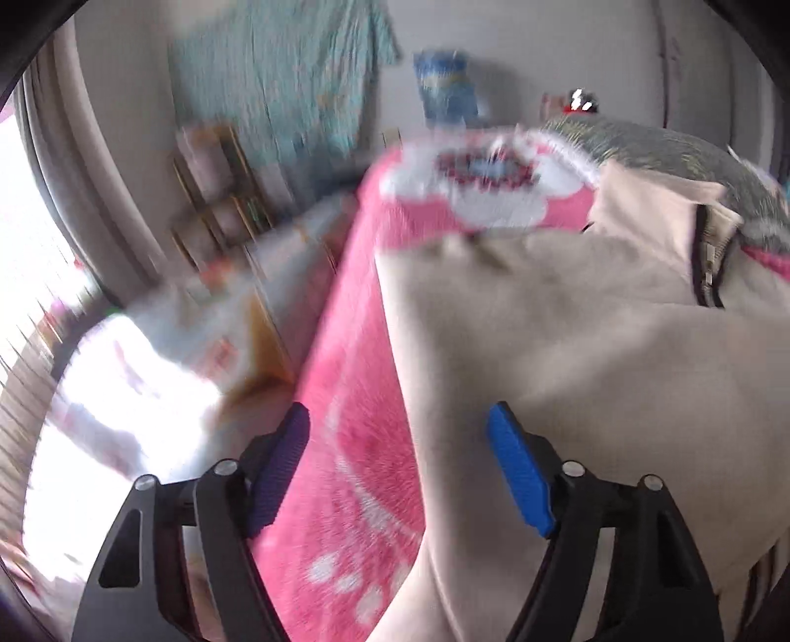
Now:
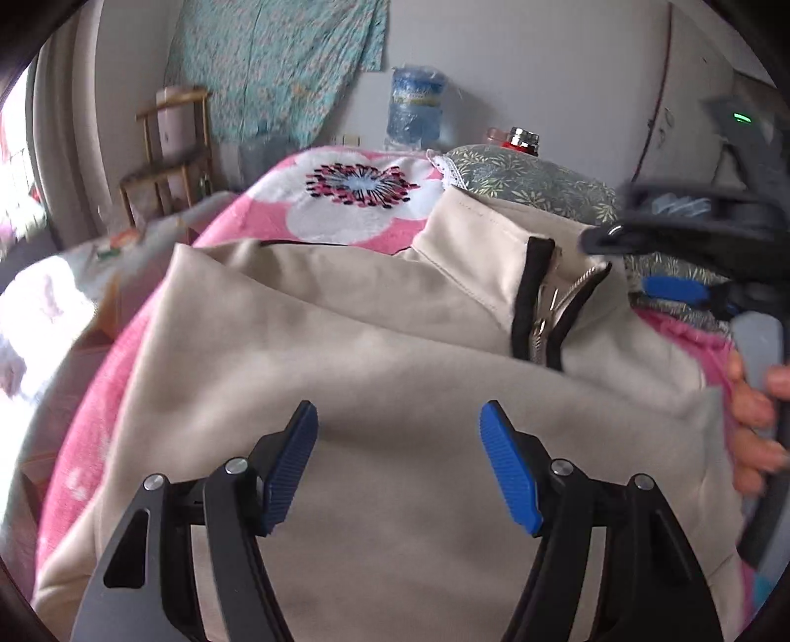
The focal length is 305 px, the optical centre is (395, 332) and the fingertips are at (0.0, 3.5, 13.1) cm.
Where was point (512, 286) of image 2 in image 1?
[686, 246]
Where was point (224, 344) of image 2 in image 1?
[511, 348]
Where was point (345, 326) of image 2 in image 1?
[602, 302]
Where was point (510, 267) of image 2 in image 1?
[680, 230]
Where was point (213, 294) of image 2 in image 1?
[471, 296]
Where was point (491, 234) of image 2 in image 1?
[657, 203]
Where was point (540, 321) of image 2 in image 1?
[705, 272]
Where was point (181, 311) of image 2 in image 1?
[443, 322]
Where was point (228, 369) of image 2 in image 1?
[531, 374]
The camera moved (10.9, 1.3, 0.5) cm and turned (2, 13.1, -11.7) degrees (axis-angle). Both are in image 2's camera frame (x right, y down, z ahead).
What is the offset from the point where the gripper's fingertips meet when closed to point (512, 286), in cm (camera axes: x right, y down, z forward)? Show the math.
Same point in image 1: (686, 246)
Lens distortion: too large to triangulate
Depth ≈ 18.1 cm
Right of the camera ≈ 7.4 cm
Down from the camera ≈ -2.9 cm
Offset = (right, down, depth) - fingertips = (7.4, -2.9, 18.1) - (0.0, 3.5, 13.1) = (7.4, -6.4, 5.0) cm
Between the fingers? no
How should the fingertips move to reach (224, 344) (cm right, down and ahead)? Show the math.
Same point in image 1: (511, 348)
Lens distortion: too large to triangulate
Depth ≈ 14.4 cm
Right of the camera ≈ -9.1 cm
Down from the camera ≈ 0.6 cm
Offset = (right, down, depth) - fingertips = (-9.1, 0.6, 14.4) - (0.0, 3.5, 13.1) = (-9.1, -2.9, 1.3) cm
Between the fingers? no
